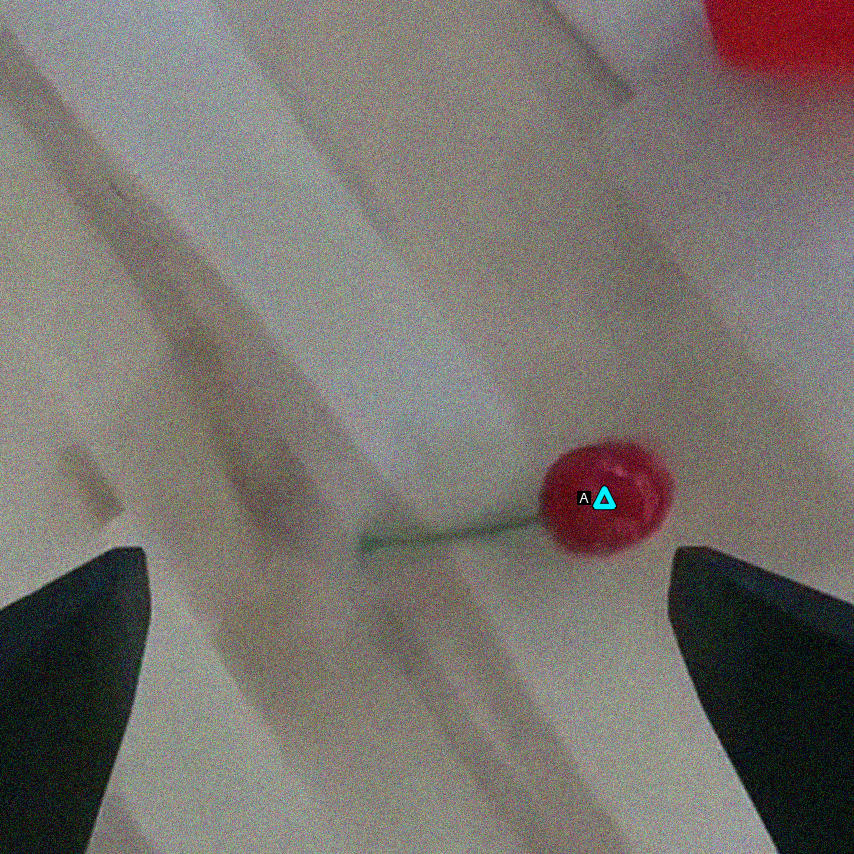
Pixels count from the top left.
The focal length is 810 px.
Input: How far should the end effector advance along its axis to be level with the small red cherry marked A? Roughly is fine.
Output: That'd be 4cm.
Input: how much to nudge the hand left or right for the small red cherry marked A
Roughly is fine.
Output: Close to 3cm right.
